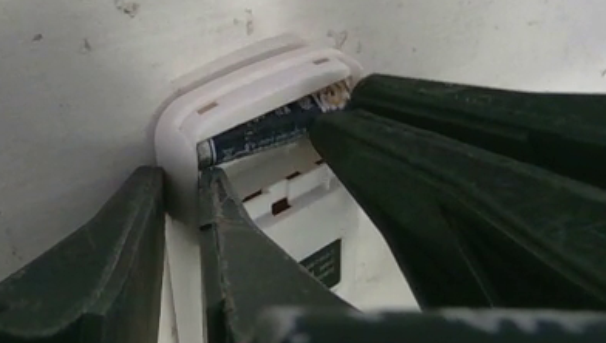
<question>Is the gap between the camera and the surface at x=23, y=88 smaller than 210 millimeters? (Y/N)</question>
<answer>Y</answer>
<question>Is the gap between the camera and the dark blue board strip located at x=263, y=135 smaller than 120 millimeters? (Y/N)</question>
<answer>N</answer>
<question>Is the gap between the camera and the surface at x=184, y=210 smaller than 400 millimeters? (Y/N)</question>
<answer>Y</answer>
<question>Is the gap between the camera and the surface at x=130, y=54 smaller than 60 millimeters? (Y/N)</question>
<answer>N</answer>
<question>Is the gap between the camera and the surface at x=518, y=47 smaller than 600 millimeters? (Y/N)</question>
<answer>Y</answer>
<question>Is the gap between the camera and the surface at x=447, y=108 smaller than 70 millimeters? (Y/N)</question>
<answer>N</answer>
